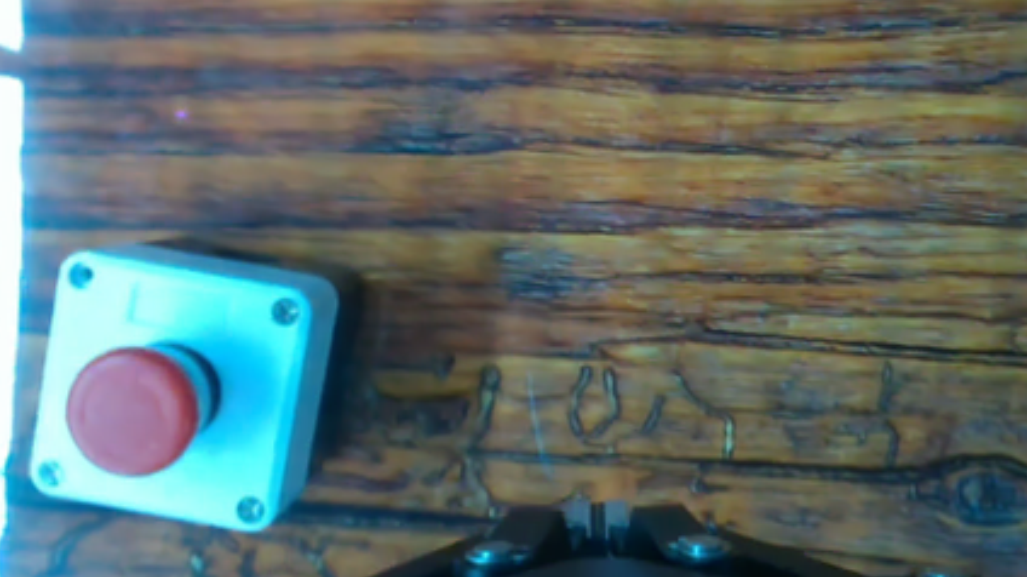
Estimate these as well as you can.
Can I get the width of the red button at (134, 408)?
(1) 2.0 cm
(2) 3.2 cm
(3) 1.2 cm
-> 2
